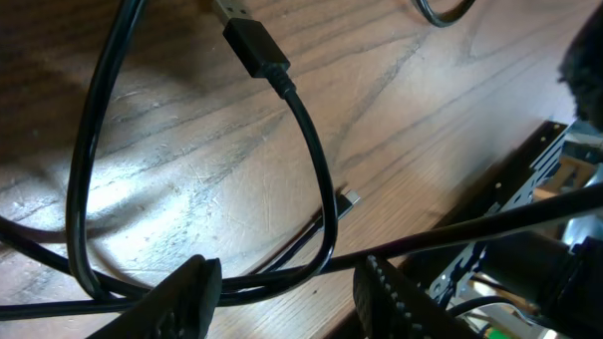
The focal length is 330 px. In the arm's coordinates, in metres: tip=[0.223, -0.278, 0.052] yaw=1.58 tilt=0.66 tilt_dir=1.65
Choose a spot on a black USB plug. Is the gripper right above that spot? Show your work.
Black USB plug: pixel (262, 58)
Where the gripper would land: (196, 190)
Gap right in the picture ≈ 0.015 m
Gap up in the picture ≈ 0.058 m
Picture right, in the arm's axes = (cos(yaw), sin(yaw)) = (cos(1.58), sin(1.58)) = (-0.009, 1.000)
Picture up, in the arm's axes = (-sin(yaw), cos(yaw)) = (-1.000, -0.009)
Move = gap right * picture right + gap up * picture up = 0.015 * (-0.009, 1.000) + 0.058 * (-1.000, -0.009) = (-0.058, 0.014) m
Goal = tip + move = (0.223, -0.278) + (-0.058, 0.014) = (0.165, -0.264) m
Length of the move = sqrt((-0.058)^2 + 0.014^2) = 0.060 m
Lined up (within 0.02 m)? 0.060 >= 0.02, so no
